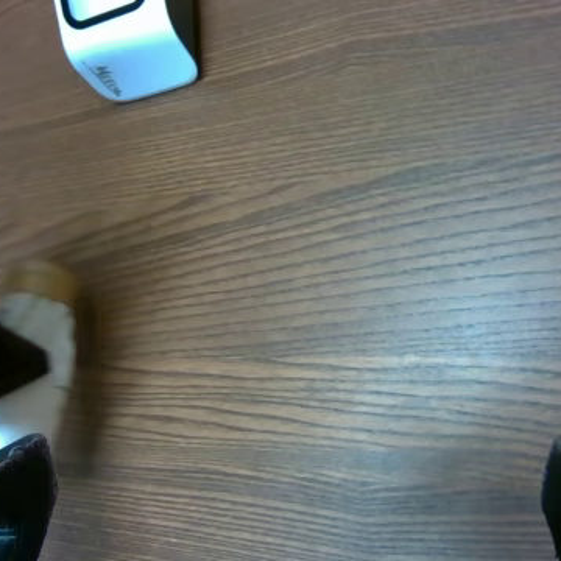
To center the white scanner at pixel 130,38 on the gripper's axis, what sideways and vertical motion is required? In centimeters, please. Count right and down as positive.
[-11.9, -7.8]
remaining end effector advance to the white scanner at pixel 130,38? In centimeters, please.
31.8
